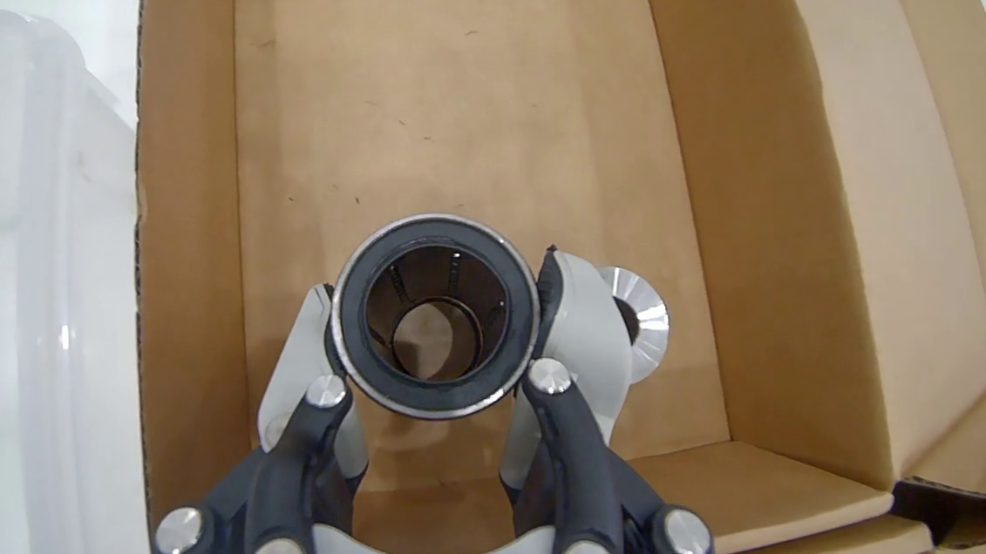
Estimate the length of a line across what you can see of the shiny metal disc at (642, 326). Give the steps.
Physical size ≈ 3.3 cm
Edge pixels: (627, 270), (655, 369)
Apparent size = sqrt((655 - 627)^2 + (369 - 270)^2) = 103 px
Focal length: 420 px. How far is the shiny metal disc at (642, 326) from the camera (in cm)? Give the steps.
Depth = focal length * physical size / apparent size = 420 * 3.3 / 103 = 13.5 cm
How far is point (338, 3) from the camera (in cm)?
19.3
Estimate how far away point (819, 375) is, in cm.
13.8
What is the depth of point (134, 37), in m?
0.188
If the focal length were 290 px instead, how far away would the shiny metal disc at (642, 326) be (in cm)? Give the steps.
Depth = focal length * physical size / apparent size = 290 * 3.3 / 103 = 9.3 cm
